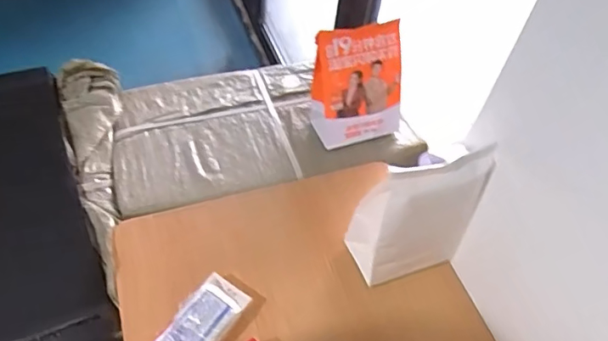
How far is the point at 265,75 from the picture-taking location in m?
1.055

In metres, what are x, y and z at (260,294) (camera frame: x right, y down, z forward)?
(-0.065, 0.185, 0.756)

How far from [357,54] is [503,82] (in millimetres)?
285

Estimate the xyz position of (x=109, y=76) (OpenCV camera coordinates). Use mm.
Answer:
(-384, -186, 1003)

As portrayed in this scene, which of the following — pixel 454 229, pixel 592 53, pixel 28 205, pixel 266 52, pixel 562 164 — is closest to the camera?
pixel 592 53

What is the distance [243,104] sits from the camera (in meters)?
0.998

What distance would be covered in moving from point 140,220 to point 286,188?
0.242 m

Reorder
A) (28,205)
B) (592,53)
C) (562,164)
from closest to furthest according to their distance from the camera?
(592,53), (562,164), (28,205)

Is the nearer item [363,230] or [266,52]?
[363,230]

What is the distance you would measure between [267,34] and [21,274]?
54.56 inches

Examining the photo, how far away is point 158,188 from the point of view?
860mm

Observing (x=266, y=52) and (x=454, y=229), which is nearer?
(x=454, y=229)

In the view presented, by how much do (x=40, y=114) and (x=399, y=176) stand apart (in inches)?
25.90

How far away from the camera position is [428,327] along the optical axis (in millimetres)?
769

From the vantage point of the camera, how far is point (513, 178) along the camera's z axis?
70.1 cm

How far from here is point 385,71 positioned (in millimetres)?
867

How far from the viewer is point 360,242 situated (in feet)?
2.571

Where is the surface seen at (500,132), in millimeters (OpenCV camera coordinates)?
(260, -50, 671)

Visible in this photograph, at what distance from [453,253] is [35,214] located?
67.0cm

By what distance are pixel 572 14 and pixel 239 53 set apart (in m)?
1.696

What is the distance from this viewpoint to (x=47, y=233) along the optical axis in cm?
81.8

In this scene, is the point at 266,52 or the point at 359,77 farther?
the point at 266,52

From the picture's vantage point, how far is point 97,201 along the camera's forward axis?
84.9 centimetres
